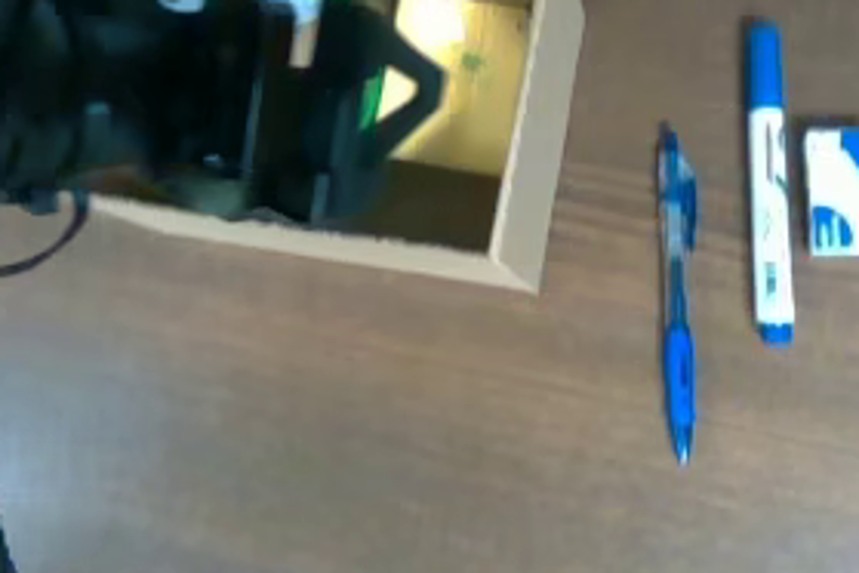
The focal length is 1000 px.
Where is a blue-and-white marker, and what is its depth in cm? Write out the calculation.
Pixel: (762, 38)
Opposite edges: (763, 22), (774, 342)
Size in pixels = sqrt((774 - 763)^2 + (342 - 22)^2) = 320 px
Real size: about 14.1 cm
Distance from the camera = focal length * real size / size in pixels = 1000 * 14.1 / 320 = 44.1 cm
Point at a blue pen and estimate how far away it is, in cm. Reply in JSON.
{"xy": [672, 170], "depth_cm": 44.9}
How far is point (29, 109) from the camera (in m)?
0.24
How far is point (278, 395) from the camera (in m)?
0.47
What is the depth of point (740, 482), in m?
0.42
